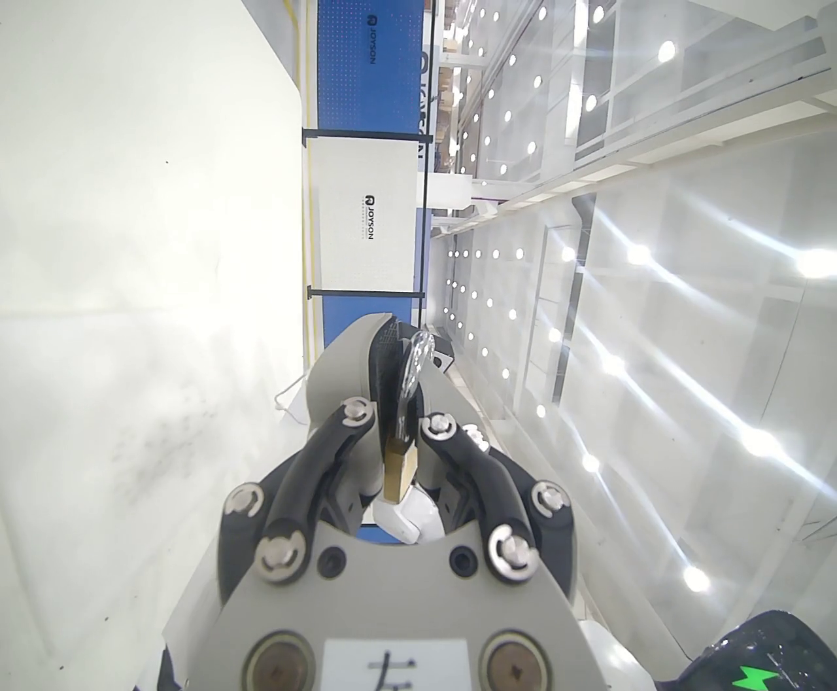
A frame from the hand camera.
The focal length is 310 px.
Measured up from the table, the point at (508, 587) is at 0.210 m.
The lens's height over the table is 0.185 m.
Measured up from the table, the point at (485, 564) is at 0.207 m.
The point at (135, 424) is 0.000 m above the table.
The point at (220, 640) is 0.160 m above the table.
